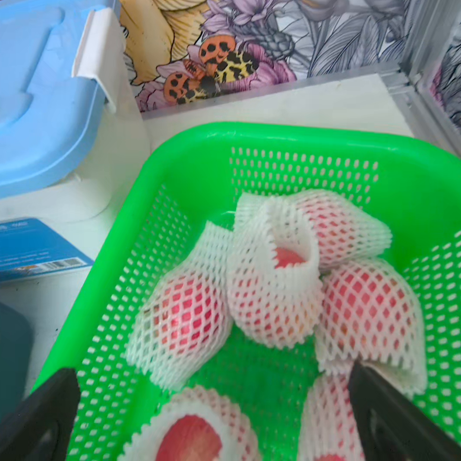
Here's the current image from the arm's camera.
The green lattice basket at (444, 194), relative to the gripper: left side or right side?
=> Right.
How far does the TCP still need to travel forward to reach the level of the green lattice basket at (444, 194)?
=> 13.2 centimeters more.
